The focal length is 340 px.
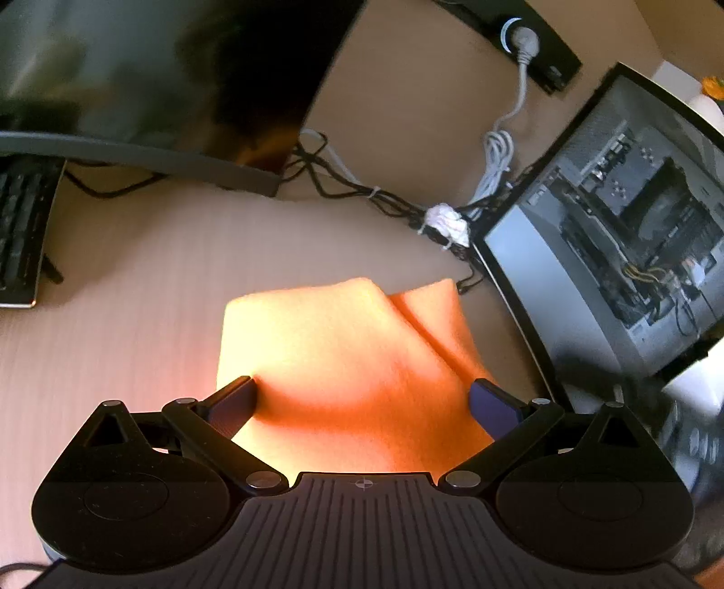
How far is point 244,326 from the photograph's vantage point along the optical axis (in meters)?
0.15

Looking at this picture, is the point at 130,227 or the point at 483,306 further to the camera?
the point at 483,306

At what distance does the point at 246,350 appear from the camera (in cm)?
14.7

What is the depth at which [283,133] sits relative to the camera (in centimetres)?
19.9

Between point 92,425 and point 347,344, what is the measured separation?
10.3 centimetres

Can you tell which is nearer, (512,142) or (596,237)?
(596,237)

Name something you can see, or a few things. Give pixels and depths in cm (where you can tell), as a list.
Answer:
- pale wooden desk (135,281): 22.5 cm
- crumpled white wad (446,222): 48.9 cm
- orange garment (343,362): 13.9 cm
- curved monitor (135,76): 13.4 cm
- glass-sided computer case (634,253)
- black keyboard (20,236)

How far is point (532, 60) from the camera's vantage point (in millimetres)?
334

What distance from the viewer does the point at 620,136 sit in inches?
12.09

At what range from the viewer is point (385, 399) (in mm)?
132

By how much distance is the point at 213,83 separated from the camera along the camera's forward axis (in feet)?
0.52

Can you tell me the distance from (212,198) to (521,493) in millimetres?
359

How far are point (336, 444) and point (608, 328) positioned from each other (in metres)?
0.37

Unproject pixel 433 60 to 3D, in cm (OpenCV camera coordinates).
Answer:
(9.4, -29.9, 33.7)

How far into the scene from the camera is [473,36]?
0.31 metres

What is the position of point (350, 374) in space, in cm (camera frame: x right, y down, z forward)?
(-0.3, 3.0, 13.7)

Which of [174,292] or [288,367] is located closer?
[288,367]

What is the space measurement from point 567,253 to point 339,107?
351mm
